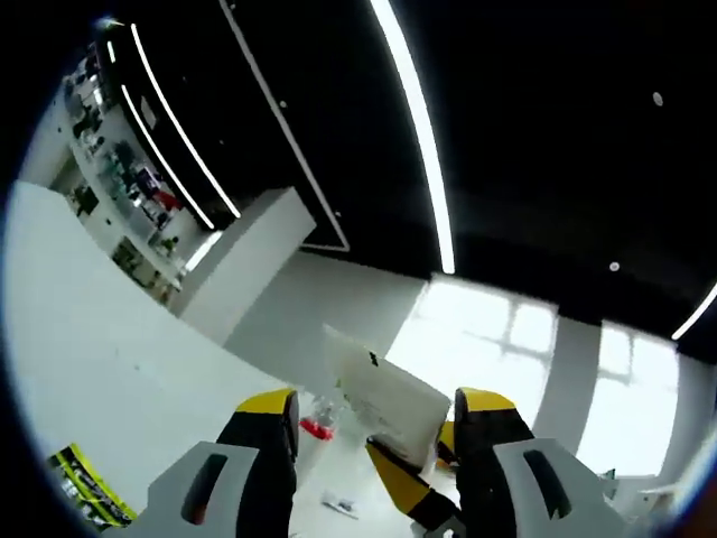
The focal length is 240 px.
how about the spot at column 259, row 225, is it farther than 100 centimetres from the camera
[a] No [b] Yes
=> b
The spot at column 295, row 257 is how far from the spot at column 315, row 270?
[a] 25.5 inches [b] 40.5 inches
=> a
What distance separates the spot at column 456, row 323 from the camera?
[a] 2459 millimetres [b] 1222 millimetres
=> a
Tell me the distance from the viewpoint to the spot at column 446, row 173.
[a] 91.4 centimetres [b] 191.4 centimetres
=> b
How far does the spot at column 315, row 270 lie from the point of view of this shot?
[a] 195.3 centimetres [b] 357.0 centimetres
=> b
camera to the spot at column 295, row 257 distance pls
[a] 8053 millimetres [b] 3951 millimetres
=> b
